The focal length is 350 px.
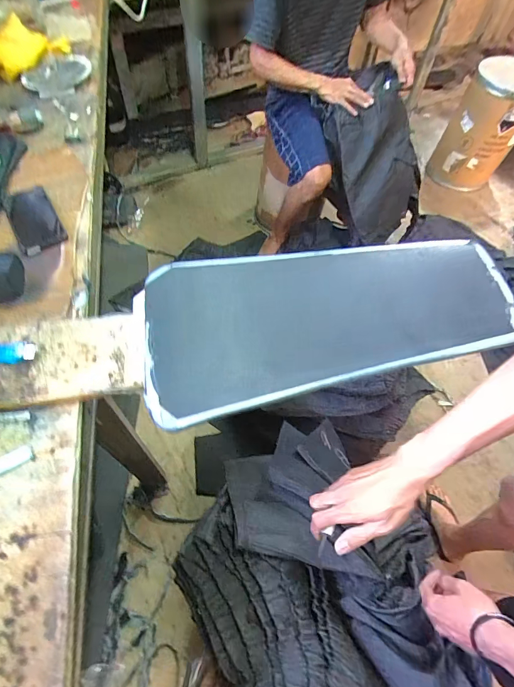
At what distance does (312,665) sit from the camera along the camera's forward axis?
47.1 cm

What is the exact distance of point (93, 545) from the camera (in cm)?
97.0

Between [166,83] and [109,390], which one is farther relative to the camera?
[166,83]

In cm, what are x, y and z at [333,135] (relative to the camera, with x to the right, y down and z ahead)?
(27.1, -75.6, 143.9)

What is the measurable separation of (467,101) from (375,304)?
6.350 ft

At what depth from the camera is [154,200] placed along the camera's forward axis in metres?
2.060

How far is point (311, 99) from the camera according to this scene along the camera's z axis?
4.630 feet

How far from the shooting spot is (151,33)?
6.362ft

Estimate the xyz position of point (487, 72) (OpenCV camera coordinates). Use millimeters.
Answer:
(1072, -1255, 1931)

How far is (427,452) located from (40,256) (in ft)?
2.073

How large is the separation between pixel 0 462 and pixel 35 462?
3.7cm

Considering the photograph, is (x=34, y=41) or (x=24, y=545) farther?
(x=34, y=41)

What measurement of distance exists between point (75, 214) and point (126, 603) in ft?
3.365

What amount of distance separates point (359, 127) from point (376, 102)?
7.8 cm

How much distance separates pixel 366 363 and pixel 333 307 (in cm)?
10.4

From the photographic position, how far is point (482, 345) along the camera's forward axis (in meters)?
0.484

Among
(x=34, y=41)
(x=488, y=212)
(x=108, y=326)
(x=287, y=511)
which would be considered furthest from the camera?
(x=488, y=212)

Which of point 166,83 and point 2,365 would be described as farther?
point 166,83

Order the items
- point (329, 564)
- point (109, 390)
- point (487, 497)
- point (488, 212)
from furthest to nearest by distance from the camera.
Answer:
point (488, 212) > point (487, 497) > point (329, 564) > point (109, 390)

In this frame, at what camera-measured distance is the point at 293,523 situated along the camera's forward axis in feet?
1.964

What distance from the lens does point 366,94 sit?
50.29 inches

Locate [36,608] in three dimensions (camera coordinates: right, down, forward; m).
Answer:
(-0.216, 0.261, 0.301)

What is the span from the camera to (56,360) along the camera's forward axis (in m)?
0.443
